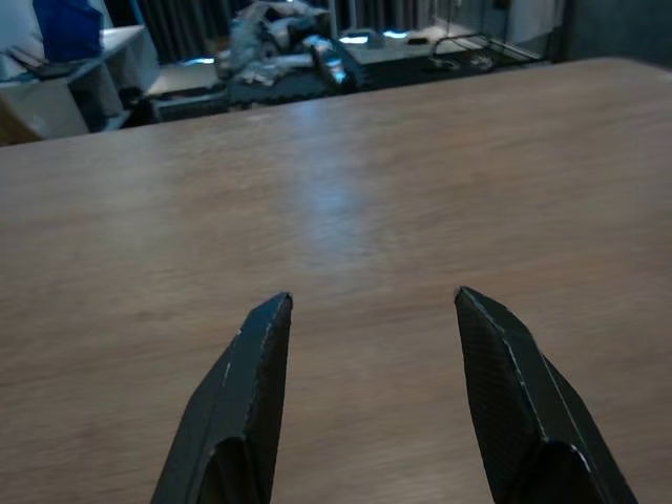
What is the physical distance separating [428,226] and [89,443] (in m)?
0.251

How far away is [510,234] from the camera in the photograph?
12.42 inches

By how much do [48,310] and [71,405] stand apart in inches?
3.80

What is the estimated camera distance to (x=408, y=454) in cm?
19.0

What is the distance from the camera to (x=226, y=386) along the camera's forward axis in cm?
7.4

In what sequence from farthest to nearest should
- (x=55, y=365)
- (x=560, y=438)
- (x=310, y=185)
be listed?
1. (x=310, y=185)
2. (x=55, y=365)
3. (x=560, y=438)

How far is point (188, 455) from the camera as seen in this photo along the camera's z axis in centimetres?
6.5

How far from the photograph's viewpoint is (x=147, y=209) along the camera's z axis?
1.307 feet

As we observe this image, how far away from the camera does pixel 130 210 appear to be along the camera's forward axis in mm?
402

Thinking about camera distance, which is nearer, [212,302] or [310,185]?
[212,302]

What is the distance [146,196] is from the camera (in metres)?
0.421

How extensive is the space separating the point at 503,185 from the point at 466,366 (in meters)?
0.303

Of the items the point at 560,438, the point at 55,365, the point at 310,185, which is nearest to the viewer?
the point at 560,438

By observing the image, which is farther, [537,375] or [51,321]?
[51,321]

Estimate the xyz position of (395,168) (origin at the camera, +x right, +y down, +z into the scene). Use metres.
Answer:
(0.051, -0.076, 0.419)

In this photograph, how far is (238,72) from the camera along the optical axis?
1.642 meters

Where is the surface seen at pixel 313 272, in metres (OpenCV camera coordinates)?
(-0.019, 0.017, 0.301)

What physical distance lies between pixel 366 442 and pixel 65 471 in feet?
0.453

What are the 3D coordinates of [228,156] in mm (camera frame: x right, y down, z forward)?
(-124, -100, 479)

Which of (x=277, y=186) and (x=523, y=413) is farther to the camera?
(x=277, y=186)

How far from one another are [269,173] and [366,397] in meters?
0.277

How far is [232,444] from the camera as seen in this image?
0.215 feet

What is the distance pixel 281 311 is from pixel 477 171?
0.342 metres
